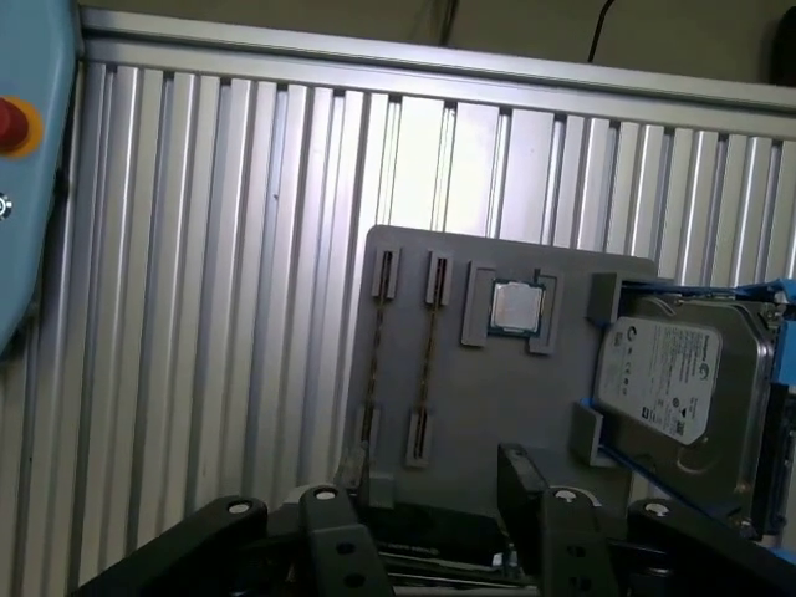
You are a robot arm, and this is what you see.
Prompt: For the grey fixture plate near [498, 412] and the hard drive near [678, 387], which is farther from the camera?
Response: the grey fixture plate

Prompt: Estimate the processor chip near [516, 307]'s real width, not how big it looks in the image.
Response: 35 millimeters

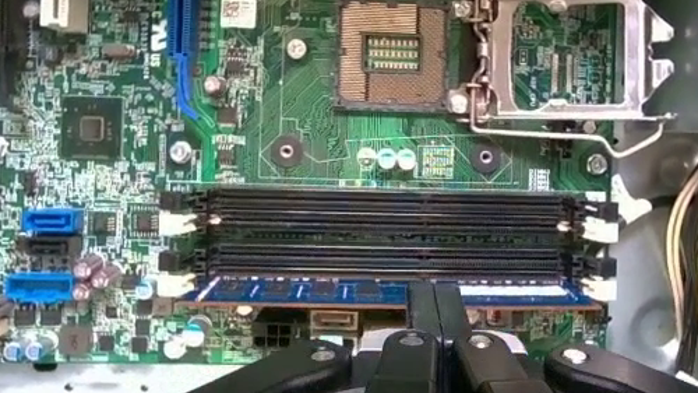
Prompt: Estimate the open processor socket near [395, 55]'s real width, not how big it looks in the image.
Response: 40 millimeters

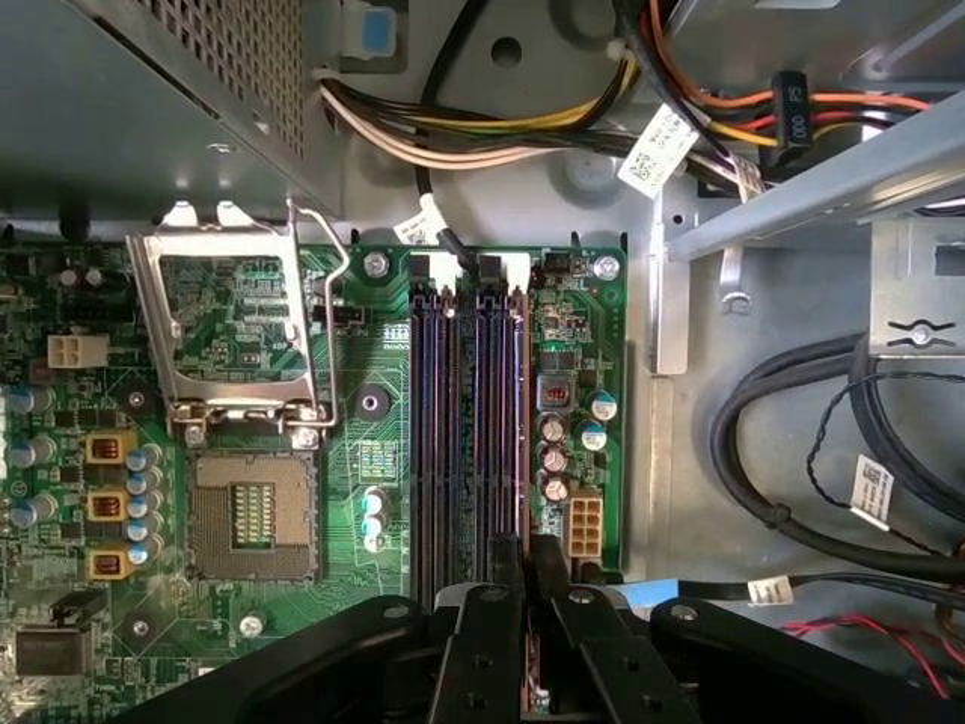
Prompt: Estimate the empty processor socket near [254, 515]'s real width, not how big it looks in the image.
Response: 40 millimeters

